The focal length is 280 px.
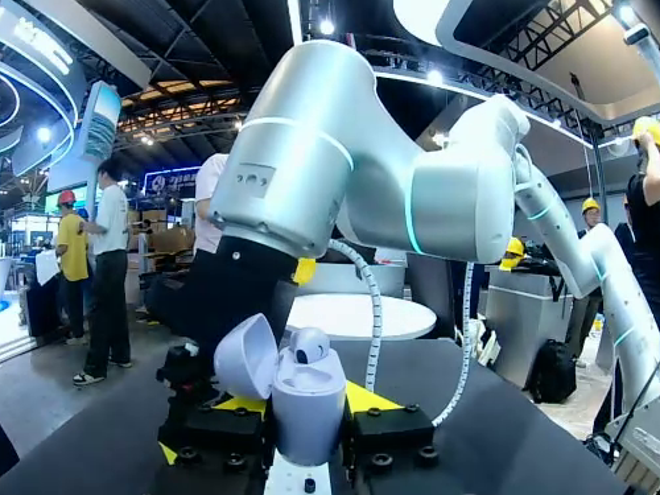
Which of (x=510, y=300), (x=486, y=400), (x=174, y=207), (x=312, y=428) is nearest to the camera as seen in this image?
(x=312, y=428)

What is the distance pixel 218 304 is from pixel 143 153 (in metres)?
6.987

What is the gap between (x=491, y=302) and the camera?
6.301ft

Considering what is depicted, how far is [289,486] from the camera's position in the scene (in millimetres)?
179

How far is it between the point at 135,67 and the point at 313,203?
384.2 cm

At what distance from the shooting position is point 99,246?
1.327m

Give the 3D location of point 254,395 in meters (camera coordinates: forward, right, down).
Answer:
(0.084, -0.026, 0.051)

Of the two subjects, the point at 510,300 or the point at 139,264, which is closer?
the point at 510,300

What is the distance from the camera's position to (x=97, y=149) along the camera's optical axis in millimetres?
2118

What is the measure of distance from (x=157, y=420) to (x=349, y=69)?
0.434 meters

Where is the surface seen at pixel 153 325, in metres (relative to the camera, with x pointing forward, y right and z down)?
(2.547, -1.949, 0.826)

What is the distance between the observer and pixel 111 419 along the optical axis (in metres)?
0.220

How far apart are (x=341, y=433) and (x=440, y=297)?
3.377 ft

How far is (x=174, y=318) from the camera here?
169mm

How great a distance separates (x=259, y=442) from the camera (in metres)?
0.065

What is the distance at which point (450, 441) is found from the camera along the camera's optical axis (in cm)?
25.1

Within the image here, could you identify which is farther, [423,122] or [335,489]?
[423,122]

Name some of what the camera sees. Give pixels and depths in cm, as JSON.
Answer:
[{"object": "earbud case", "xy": [312, 390], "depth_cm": 8.0}]
